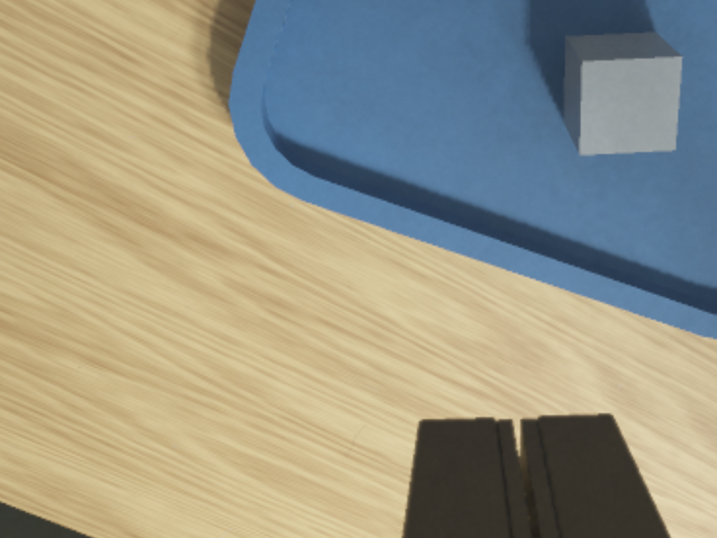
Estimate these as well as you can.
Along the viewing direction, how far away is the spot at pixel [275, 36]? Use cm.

Somewhere near 21.5 cm.

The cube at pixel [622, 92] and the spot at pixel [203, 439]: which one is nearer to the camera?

I'd say the cube at pixel [622, 92].

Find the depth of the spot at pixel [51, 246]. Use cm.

About 25.9 cm.

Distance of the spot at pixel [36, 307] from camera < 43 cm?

Yes

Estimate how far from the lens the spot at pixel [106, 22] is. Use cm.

The spot at pixel [106, 22] sits about 22.6 cm away.

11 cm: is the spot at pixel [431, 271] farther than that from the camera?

Yes

